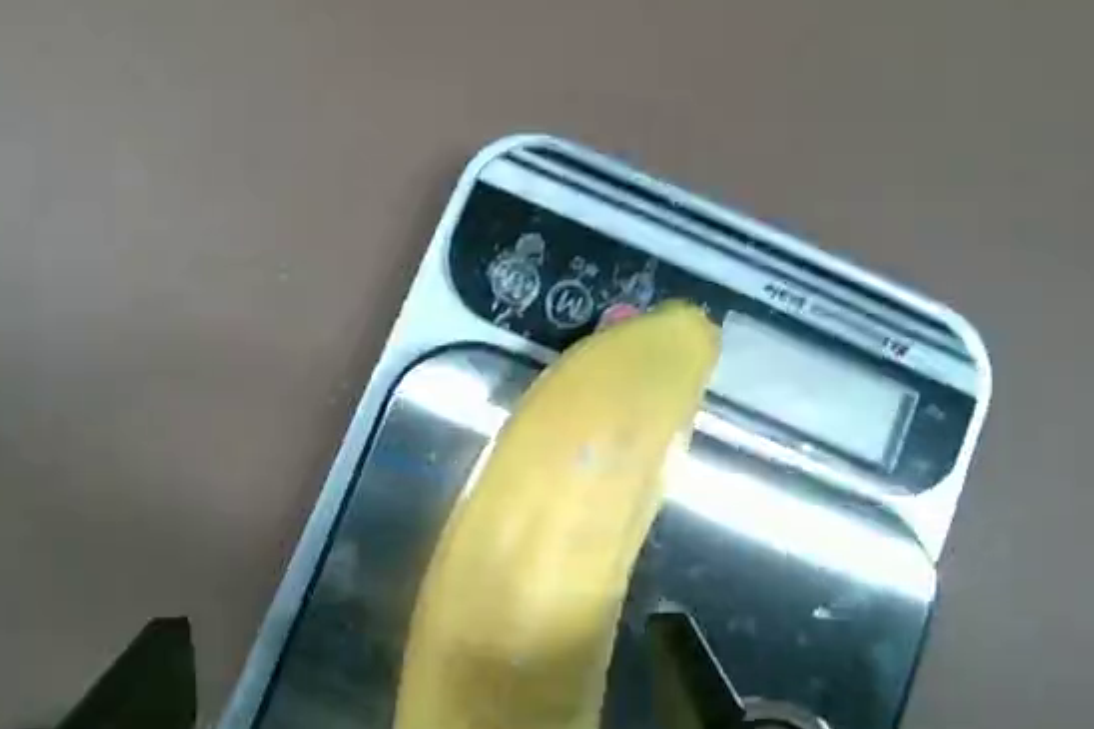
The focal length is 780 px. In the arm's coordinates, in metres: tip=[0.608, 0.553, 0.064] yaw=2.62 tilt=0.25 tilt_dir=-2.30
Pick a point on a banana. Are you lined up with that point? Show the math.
Banana: at (551, 556)
Going straight down, the gripper lands at: (427, 619)
Offset right in the image ≈ 0.023 m
Offset up in the image ≈ 0.013 m
Image right, in the arm's axes = (cos(yaw), sin(yaw)) = (cos(2.62), sin(2.62)) = (-0.867, 0.498)
Image up, in the arm's axes = (-sin(yaw), cos(yaw)) = (-0.498, -0.867)
Move = offset right * image right + offset up * image up = 0.023 * (-0.867, 0.498) + 0.013 * (-0.498, -0.867) = (-0.026, 0.000) m
New position = tip + move = (0.608, 0.553) + (-0.026, 0.000) = (0.582, 0.553) m
Length of the move = sqrt((-0.026)^2 + 0.000^2) = 0.026 m
Lined up (within 0.02 m)? 0.026 >= 0.02, so no
